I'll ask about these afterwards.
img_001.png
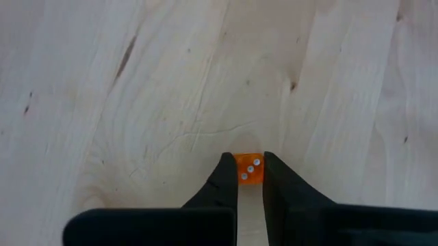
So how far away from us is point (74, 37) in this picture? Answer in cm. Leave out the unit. 10.2
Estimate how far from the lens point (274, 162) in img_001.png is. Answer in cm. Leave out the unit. 9.3
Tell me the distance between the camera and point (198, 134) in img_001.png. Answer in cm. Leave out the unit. 10.7
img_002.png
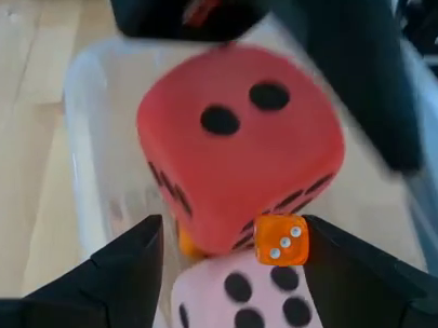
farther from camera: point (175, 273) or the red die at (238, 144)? point (175, 273)
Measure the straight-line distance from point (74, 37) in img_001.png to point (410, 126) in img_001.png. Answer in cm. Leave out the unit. 17.5
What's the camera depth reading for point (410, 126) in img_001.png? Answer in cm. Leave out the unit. 11.8
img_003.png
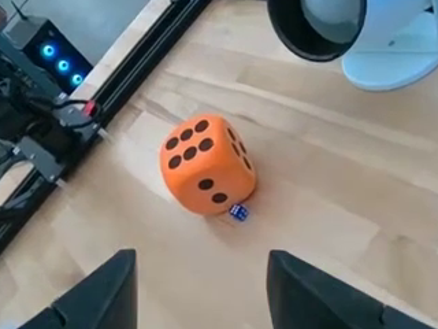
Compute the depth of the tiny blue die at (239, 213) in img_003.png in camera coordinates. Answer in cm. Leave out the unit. 48.3
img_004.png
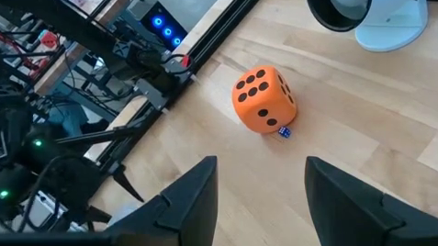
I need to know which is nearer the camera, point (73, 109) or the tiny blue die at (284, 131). tiny blue die at (284, 131)
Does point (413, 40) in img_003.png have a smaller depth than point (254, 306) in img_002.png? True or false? False
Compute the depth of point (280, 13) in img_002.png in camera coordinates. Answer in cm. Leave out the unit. 11.6
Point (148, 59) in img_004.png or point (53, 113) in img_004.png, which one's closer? point (148, 59) in img_004.png
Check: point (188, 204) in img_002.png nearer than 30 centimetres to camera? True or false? True
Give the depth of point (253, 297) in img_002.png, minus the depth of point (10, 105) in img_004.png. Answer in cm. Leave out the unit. -24.6
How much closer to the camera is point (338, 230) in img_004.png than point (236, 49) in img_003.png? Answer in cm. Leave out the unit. 59.2
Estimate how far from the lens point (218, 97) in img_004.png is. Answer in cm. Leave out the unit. 64.9
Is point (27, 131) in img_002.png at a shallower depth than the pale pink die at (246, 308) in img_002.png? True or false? False
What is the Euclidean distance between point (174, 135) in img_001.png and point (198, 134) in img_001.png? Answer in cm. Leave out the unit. 1.1
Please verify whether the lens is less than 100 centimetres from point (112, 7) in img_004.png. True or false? False
